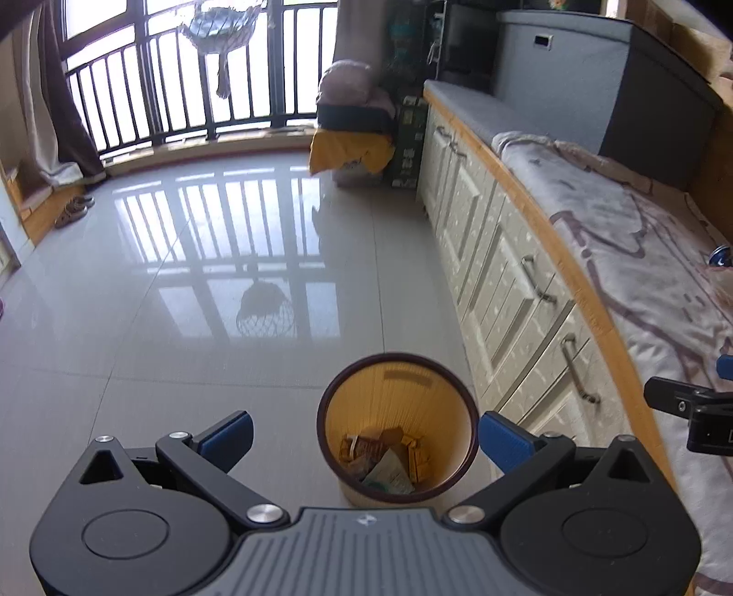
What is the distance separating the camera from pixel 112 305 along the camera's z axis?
3.161ft

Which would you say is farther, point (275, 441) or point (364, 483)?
point (275, 441)

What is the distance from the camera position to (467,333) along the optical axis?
839mm

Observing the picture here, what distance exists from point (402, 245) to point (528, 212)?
30.16 inches

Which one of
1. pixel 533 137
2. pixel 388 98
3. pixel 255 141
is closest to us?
pixel 533 137

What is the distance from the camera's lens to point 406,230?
1.262 m

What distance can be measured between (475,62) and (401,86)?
0.501m

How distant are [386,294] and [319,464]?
554 millimetres

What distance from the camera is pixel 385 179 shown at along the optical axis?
4.726 ft

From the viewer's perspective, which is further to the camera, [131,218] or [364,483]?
[131,218]

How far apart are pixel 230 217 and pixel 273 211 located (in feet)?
0.622

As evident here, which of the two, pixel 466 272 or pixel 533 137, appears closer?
pixel 533 137

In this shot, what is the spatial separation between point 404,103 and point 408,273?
0.752 meters

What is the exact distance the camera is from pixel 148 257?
1132 mm

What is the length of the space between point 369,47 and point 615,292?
1.702m

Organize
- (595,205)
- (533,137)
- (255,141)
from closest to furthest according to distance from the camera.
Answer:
1. (595,205)
2. (533,137)
3. (255,141)

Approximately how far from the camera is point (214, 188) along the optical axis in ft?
4.874

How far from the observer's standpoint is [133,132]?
1.596 metres

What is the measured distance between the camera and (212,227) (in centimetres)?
126.1

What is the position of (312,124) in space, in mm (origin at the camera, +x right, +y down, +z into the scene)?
(-325, -1281, 1780)

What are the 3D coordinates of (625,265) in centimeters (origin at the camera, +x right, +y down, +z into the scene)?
(29.5, -7.8, 30.0)

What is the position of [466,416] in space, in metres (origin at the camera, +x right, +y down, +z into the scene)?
(0.161, 0.133, 0.523)

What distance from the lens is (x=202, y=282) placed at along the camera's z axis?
1.052 m
